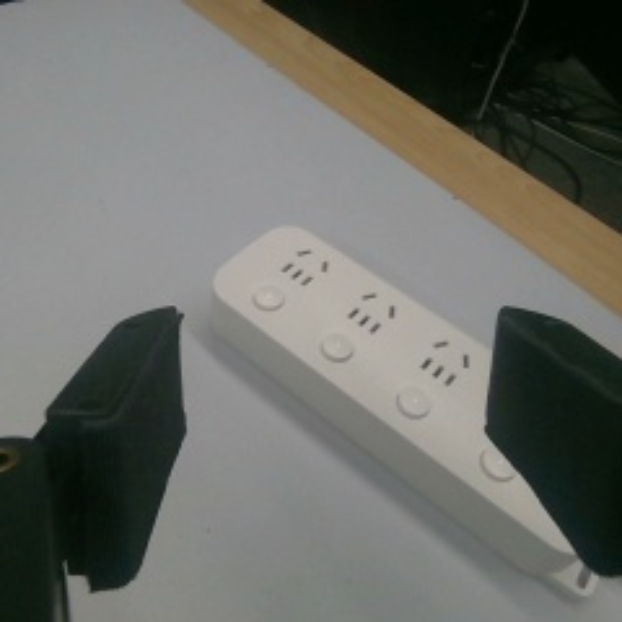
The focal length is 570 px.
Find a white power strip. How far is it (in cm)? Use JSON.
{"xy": [387, 369], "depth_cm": 25.4}
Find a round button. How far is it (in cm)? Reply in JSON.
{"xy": [413, 403], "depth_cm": 24.3}
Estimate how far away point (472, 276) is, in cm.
33.9
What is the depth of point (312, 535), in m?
0.238
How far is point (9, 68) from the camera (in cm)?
42.5
